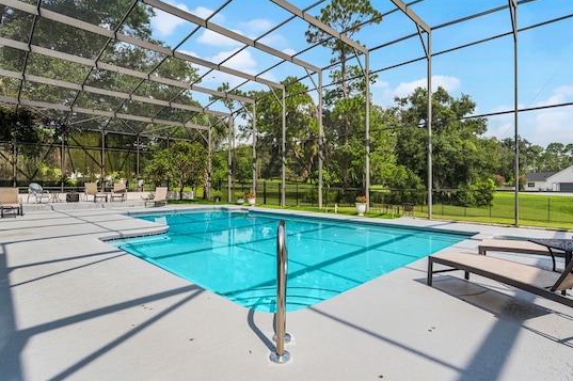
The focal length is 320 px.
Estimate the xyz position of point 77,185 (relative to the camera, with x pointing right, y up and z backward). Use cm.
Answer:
(-1088, 30, -1728)

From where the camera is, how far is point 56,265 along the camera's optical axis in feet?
14.1

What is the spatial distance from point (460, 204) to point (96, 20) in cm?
2203

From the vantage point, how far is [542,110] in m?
6.97

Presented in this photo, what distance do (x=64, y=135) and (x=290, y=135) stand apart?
1221 cm

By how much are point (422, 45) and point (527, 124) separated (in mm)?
3719

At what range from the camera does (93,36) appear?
11472mm

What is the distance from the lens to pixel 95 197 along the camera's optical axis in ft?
45.9

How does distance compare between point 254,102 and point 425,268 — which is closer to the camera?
point 425,268

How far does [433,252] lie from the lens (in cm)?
609

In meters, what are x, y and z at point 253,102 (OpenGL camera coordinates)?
(-1.51, 4.09, -14.78)

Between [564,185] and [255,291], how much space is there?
22858mm

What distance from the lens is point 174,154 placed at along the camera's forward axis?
15890mm

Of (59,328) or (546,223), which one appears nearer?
(59,328)

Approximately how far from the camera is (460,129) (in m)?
23.1

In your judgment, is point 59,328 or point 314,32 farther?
point 314,32

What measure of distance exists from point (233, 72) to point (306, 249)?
7.80 m

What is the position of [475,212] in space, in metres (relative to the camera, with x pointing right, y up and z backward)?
(12.68, -1.50, -20.53)

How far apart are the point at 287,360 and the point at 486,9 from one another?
951cm

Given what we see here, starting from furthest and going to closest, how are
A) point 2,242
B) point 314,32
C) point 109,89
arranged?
1. point 314,32
2. point 109,89
3. point 2,242

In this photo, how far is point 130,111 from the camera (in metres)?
15.2

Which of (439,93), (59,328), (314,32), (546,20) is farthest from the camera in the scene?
(439,93)

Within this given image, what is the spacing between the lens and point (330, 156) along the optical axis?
20.4m
